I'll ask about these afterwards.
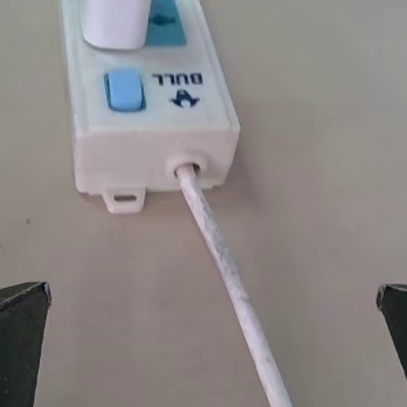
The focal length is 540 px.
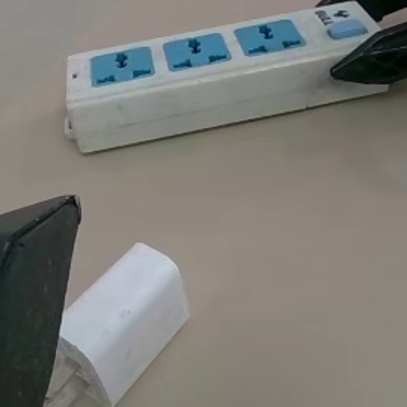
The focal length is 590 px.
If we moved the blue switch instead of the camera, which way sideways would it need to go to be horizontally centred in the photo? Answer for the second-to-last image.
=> right
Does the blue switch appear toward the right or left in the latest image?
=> right
